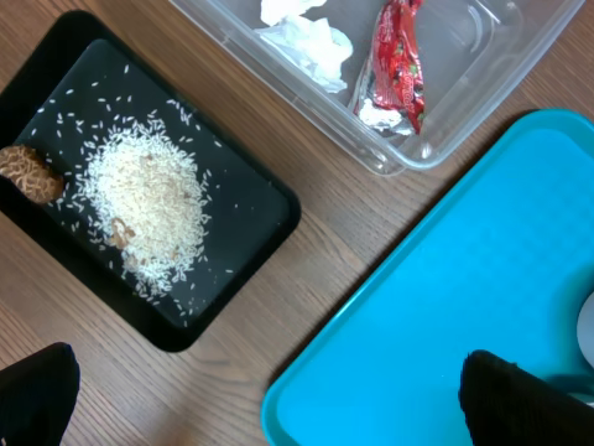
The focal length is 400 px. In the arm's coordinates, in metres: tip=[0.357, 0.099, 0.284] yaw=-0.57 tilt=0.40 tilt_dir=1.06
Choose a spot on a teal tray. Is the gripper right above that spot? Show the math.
Teal tray: pixel (546, 224)
Spot straight below the gripper: (277, 242)
Error right in the picture ~ 0.249 m
Error up in the picture ~ 0.021 m
Picture right, in the arm's axes = (cos(yaw), sin(yaw)) = (cos(-0.57), sin(-0.57)) = (0.842, -0.540)
Picture up, in the arm's axes = (-sin(yaw), cos(yaw)) = (0.540, 0.842)
Move = error right * picture right + error up * picture up = 0.249 * (0.842, -0.540) + 0.021 * (0.540, 0.842) = (0.221, -0.117) m
New position = tip + move = (0.357, 0.099) + (0.221, -0.117) = (0.578, -0.018) m
Distance to move = sqrt(0.221**2 + (-0.117)**2) = 0.250 m
Lined up (within 0.02 m)? 0.250 >= 0.02, so no
